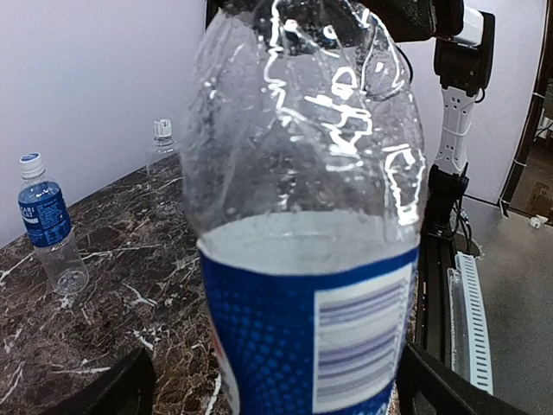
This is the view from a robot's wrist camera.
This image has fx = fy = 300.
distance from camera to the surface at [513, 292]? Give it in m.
0.410m
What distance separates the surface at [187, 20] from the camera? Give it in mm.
766mm
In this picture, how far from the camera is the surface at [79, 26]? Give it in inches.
18.3in
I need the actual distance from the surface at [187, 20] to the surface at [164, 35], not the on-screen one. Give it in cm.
11.7cm
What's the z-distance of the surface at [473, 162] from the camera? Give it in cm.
72.5cm
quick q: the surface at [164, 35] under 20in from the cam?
No
